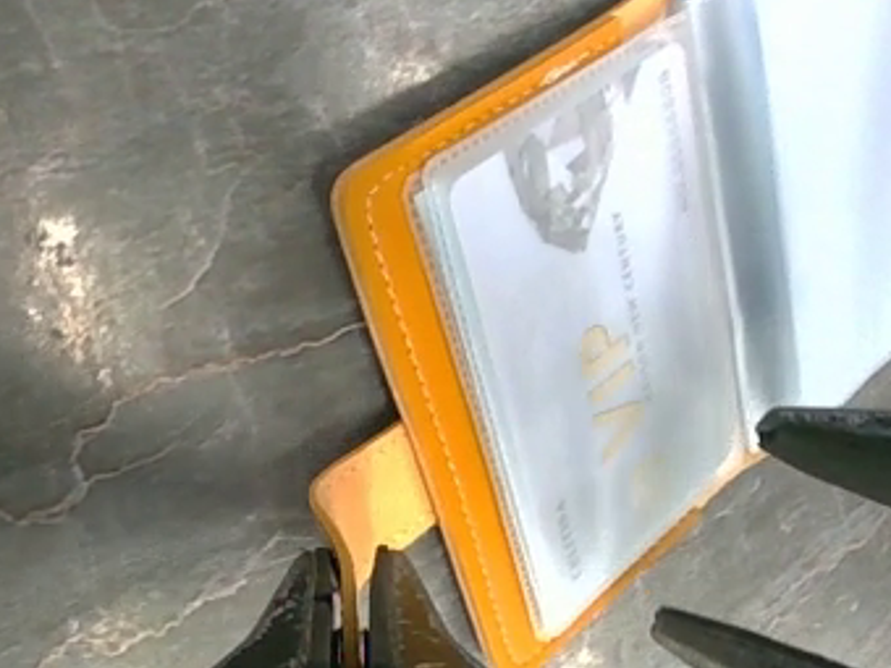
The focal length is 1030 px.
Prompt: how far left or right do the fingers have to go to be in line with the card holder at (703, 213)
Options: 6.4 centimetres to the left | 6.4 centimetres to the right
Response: 6.4 centimetres to the right

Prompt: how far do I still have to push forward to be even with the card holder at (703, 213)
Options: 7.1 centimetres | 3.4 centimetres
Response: 7.1 centimetres

